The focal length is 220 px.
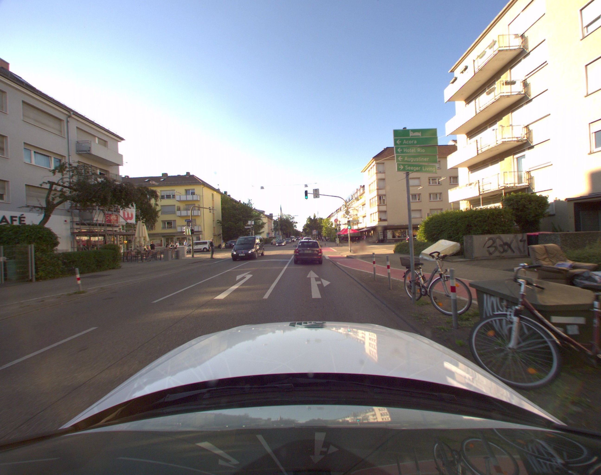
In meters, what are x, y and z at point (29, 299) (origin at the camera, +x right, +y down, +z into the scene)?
(-8.27, 1.88, 6.76)

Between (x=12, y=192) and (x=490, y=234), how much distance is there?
2807cm

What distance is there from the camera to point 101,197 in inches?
520

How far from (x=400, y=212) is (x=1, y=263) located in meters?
41.6

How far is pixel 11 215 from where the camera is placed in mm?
14316

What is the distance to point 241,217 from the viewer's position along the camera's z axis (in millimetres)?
45728

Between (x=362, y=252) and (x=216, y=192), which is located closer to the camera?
(x=362, y=252)

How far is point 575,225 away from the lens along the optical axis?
34.7ft

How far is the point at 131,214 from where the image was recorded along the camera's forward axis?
21068 millimetres

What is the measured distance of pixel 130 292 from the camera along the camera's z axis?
7402 mm

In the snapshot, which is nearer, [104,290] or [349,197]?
[104,290]

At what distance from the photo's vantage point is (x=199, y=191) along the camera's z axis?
134ft

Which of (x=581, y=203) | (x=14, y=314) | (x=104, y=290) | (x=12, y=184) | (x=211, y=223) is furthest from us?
(x=211, y=223)

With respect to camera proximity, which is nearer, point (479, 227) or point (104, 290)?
point (104, 290)

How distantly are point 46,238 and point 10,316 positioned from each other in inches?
280

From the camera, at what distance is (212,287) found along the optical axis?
7327 millimetres

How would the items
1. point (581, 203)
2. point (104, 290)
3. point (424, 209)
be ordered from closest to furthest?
point (104, 290)
point (581, 203)
point (424, 209)

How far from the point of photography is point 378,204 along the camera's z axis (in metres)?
38.9

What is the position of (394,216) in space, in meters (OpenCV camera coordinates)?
(15.46, -3.42, 38.84)

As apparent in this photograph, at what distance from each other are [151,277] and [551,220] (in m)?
21.2

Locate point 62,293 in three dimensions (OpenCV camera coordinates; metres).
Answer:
(-8.08, 1.89, 7.49)

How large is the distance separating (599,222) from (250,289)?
16.0 meters

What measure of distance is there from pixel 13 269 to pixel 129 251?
1173 centimetres
